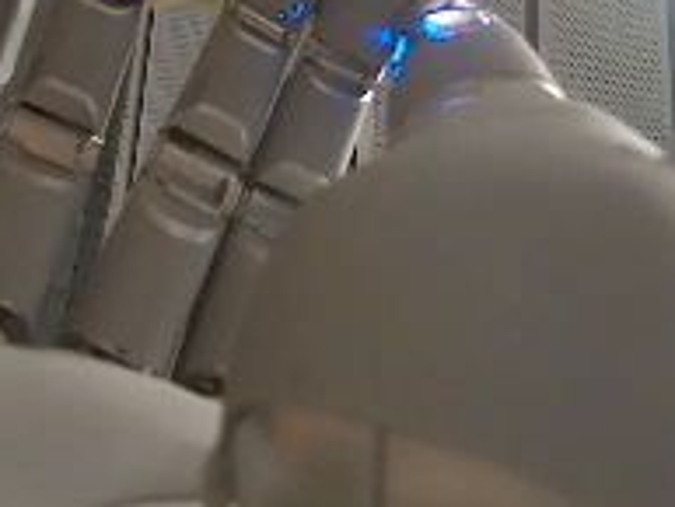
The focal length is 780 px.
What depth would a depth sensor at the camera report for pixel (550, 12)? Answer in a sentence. Relative to the camera, pixel (550, 12) sits at a depth of 1.438 m.
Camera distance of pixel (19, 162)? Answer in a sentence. The z-distance from the camera to pixel (19, 162) is 0.107 m.
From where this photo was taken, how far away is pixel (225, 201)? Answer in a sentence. Pixel (225, 201) lies at roughly 0.123 m from the camera.
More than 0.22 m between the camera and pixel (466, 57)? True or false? false
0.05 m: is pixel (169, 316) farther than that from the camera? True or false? true
